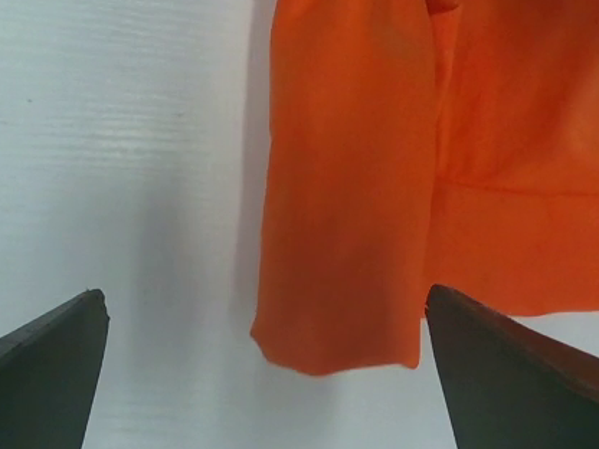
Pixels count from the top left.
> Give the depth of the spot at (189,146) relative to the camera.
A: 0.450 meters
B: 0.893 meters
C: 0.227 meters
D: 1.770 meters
C
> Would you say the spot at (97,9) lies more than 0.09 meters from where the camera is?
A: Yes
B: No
A
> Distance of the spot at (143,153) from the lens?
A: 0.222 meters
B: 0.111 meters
A
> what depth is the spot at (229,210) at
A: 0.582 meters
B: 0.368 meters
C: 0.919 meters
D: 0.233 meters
D
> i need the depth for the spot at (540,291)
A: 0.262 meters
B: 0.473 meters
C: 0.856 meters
A
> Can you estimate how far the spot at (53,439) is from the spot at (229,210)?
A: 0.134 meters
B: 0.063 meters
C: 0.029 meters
A
